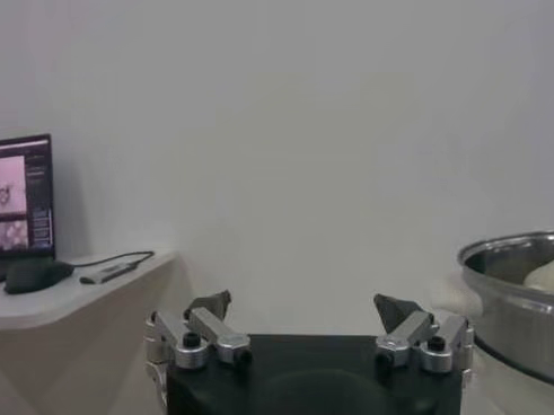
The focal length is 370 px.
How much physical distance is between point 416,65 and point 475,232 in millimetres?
313

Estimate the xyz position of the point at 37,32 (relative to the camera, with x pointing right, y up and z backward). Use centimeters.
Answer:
(-49.4, 36.2, -77.8)

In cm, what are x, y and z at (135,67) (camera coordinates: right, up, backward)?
(-27.8, 27.7, -74.1)

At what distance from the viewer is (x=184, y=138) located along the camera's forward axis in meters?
0.733

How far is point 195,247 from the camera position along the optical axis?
749 mm

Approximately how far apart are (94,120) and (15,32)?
25.7cm

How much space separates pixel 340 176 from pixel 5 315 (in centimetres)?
53.2

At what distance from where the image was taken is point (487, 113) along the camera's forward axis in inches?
24.71

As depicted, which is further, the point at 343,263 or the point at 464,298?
the point at 343,263

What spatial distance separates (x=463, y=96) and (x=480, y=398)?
0.479 m

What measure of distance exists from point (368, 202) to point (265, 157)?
210 mm

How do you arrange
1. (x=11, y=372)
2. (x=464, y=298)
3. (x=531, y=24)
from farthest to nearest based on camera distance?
(x=11, y=372), (x=531, y=24), (x=464, y=298)

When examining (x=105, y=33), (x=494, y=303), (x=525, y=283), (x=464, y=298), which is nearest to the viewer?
(x=494, y=303)

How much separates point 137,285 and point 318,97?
528 millimetres

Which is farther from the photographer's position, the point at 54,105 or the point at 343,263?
the point at 54,105

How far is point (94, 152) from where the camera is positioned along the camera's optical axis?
773 millimetres

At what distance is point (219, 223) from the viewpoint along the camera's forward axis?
735 mm

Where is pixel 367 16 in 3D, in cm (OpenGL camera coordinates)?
(16.0, 33.9, -65.2)

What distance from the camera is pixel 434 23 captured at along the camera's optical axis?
0.632m

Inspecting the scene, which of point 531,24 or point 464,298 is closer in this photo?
point 464,298

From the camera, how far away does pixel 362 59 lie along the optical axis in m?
0.659

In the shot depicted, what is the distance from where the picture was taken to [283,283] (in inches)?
28.43

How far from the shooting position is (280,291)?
725 millimetres
